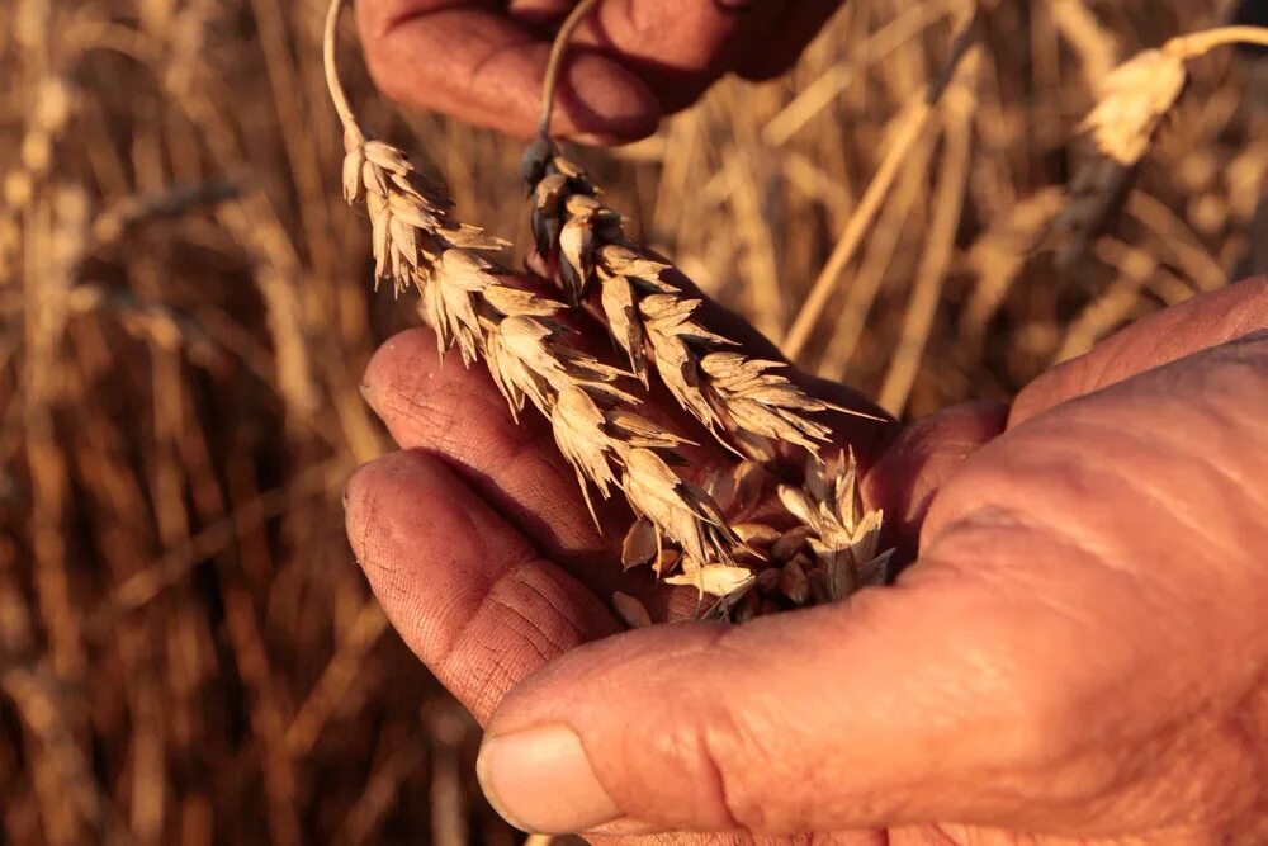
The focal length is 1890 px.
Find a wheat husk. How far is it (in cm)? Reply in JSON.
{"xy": [661, 317], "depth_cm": 31.4}
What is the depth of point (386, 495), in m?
0.32
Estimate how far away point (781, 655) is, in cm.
24.9
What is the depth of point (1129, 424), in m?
0.26
